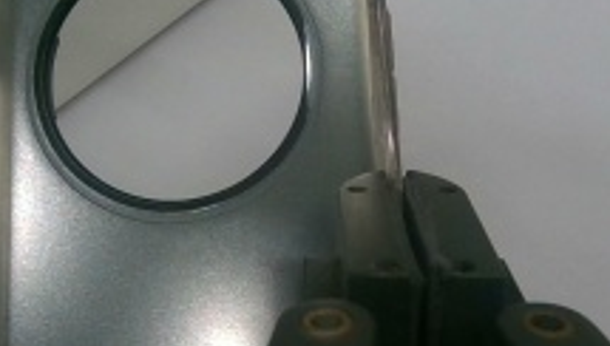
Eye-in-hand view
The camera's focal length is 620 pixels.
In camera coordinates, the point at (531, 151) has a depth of 26.3 centimeters.
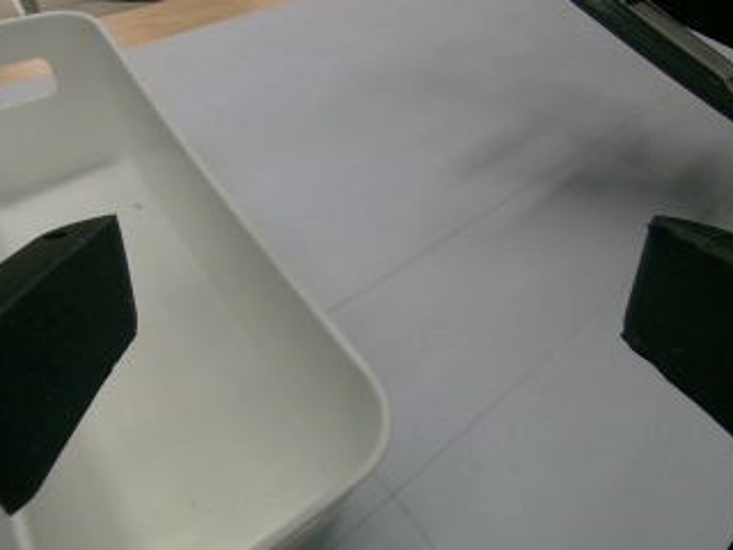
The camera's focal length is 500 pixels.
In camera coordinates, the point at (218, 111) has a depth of 36.5 centimeters.
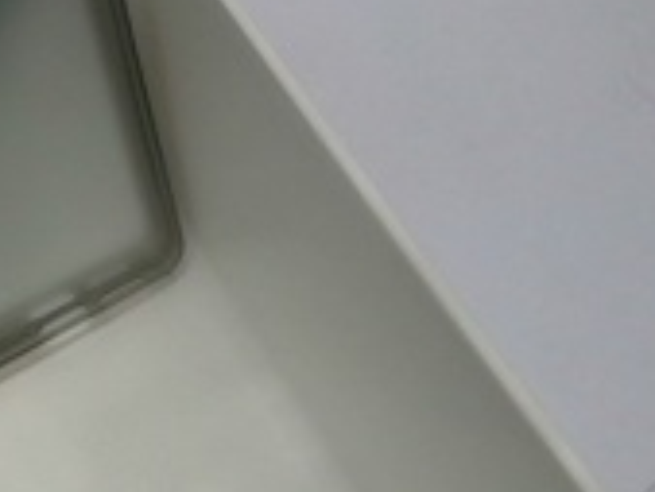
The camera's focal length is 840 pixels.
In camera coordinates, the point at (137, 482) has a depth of 21.3 centimeters.
